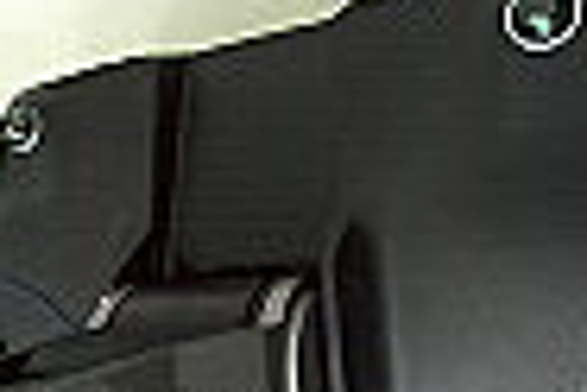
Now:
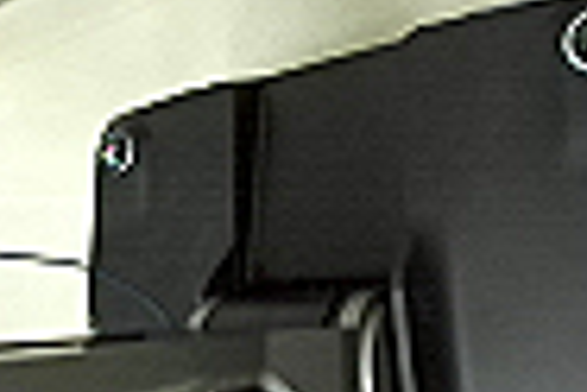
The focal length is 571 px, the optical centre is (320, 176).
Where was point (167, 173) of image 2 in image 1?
[77, 155]
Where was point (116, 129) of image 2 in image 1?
[22, 105]
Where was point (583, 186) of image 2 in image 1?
[521, 166]
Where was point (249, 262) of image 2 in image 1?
[167, 249]
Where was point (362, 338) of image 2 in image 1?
[288, 332]
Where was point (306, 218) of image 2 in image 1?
[230, 203]
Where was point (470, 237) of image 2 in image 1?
[405, 220]
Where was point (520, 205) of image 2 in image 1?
[457, 186]
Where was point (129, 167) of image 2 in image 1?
[34, 147]
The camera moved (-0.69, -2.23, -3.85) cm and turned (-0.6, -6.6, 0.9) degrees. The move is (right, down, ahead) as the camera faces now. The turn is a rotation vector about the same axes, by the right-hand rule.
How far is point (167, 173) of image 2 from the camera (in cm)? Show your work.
Match in image 1: (77, 155)
Lens distortion: small
Without the rotation = (77, 155) rotated by (0.6, 6.6, -0.9) degrees = (151, 153)
Parallax in y = 153 − 173 = -20 px
Pixels from centre = 153 − 176 = -23 px
Depth = (focal length × move down − pixels from centre × move ahead) ÷ parallax = (571 × (-2.23) − (-23) × (-3.85)) ÷ (-20) = (-1273.33 − 88.55) ÷ (-20) = -1361.88 ÷ (-20) = 68.1 cm
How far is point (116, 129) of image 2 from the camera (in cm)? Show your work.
Match in image 1: (22, 105)
Lens distortion: small
Without the rotation = (22, 105) rotated by (0.6, 6.6, -0.9) degrees = (100, 107)
Parallax in y = 107 − 129 = -22 px
Pixels from centre = 107 − 176 = -69 px
Depth = (focal length × move down − pixels from centre × move ahead) ÷ parallax = (571 × (-2.23) − (-69) × (-3.85)) ÷ (-22) = (-1273.33 − 265.65) ÷ (-22) = -1538.98 ÷ (-22) = 70.0 cm
